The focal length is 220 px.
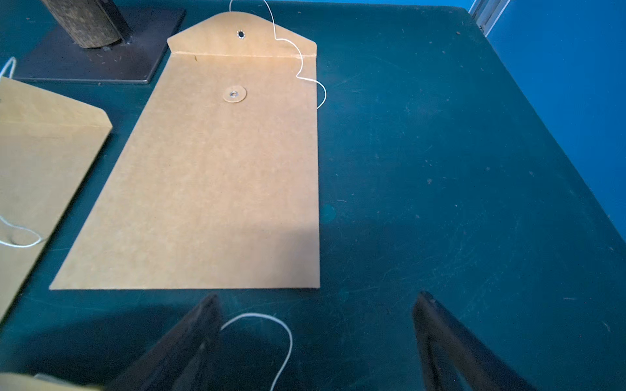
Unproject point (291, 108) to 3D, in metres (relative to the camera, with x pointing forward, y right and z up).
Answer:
(0.225, -0.022, 0.071)

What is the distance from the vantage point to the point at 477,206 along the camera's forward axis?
185 millimetres

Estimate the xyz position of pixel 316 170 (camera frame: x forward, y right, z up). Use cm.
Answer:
(19.1, 0.3, 1.0)

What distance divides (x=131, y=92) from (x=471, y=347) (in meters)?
0.315

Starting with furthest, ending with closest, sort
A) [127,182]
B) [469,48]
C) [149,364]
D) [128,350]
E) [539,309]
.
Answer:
[469,48] > [127,182] > [539,309] > [128,350] > [149,364]

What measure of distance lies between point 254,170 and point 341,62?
0.173m

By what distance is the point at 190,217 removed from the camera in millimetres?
166

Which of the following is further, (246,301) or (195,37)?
(195,37)

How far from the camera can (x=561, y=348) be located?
13.9 centimetres

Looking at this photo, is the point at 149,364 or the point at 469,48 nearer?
the point at 149,364

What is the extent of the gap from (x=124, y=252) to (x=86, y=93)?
18.0 cm

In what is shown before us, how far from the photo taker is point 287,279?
0.149 metres

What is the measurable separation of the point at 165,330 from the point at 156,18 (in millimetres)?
346

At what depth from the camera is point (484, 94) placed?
25.4 centimetres

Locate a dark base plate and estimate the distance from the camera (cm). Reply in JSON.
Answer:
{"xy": [95, 57], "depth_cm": 24.8}

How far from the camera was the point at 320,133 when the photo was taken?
21.3 cm

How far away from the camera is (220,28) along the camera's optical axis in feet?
0.783

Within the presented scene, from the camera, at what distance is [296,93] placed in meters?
0.236
